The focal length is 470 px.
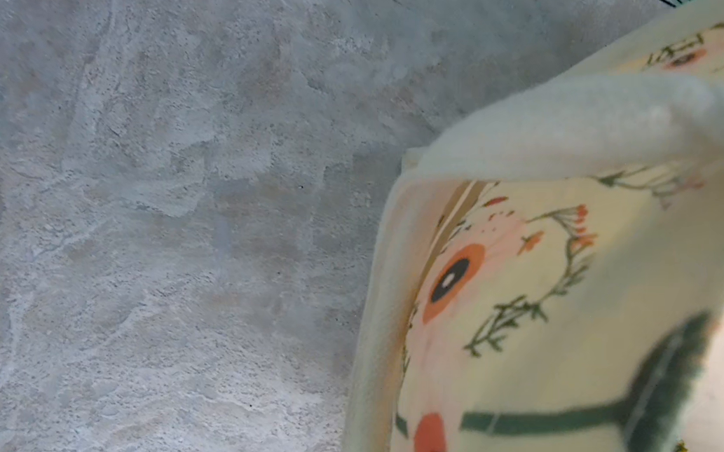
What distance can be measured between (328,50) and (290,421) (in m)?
0.250

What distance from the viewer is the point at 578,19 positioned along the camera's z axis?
1.488 feet

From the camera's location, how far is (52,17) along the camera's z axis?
0.354 meters

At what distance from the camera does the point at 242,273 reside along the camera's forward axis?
322 mm

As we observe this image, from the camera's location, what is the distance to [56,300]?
0.988 feet

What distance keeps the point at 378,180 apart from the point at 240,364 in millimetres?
149

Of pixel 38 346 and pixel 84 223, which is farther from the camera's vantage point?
pixel 84 223

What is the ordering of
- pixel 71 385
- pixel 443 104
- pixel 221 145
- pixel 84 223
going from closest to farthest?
pixel 71 385, pixel 84 223, pixel 221 145, pixel 443 104

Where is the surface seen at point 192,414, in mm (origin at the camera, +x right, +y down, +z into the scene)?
(-94, 103, 291)

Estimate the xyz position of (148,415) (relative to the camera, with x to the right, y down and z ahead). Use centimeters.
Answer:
(-11.5, 10.1, 28.8)

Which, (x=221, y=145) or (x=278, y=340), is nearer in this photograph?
(x=278, y=340)

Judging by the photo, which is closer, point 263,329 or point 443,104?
point 263,329

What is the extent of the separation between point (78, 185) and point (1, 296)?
0.068 m

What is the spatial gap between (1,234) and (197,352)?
11.4cm

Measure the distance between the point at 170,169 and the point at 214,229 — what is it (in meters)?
0.043

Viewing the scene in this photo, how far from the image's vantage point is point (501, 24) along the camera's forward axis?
431mm

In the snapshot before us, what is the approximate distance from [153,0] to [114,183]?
12.2 centimetres

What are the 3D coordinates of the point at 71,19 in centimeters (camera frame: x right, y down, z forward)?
(-16.8, -11.3, 35.5)

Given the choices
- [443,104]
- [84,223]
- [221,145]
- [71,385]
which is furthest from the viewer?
[443,104]

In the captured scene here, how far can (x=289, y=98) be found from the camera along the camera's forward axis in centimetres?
36.7

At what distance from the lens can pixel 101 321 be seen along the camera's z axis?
30.1 cm

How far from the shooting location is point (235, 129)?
1.155 feet

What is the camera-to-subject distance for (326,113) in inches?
14.52
